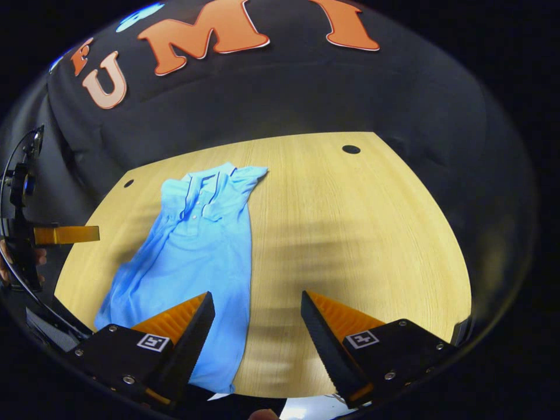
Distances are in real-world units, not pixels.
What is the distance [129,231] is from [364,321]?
0.536 m

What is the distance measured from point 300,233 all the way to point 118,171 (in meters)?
0.927

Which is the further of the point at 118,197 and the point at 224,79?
the point at 118,197

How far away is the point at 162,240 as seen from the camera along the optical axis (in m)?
0.327

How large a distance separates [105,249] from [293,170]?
1.880 ft

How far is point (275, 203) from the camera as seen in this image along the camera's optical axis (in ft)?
1.231

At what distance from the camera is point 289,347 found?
183 mm

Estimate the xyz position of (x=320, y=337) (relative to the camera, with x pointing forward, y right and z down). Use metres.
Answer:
(0.086, 0.028, 0.085)

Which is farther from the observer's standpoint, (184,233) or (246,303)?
(184,233)

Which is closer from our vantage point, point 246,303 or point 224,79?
point 246,303

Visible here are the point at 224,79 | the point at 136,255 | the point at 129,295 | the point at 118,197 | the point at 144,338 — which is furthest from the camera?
the point at 118,197

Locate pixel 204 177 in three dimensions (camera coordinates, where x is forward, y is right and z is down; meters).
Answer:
(0.489, -0.209, -0.105)

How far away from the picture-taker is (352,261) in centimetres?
26.4

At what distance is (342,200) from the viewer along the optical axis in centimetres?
35.8

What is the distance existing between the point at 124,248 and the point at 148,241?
0.113 metres

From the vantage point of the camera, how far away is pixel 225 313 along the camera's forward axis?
22.0 cm

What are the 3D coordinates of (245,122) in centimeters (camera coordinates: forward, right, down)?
(54.9, -10.2, -32.6)

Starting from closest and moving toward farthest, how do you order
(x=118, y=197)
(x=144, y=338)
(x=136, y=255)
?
(x=144, y=338) → (x=136, y=255) → (x=118, y=197)

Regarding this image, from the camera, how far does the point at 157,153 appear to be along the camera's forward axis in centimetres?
63.7

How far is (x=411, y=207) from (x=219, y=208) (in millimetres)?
398

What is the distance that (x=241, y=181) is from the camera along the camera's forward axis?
424mm

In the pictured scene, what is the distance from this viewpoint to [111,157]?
1.952 feet

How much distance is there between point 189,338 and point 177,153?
0.767m
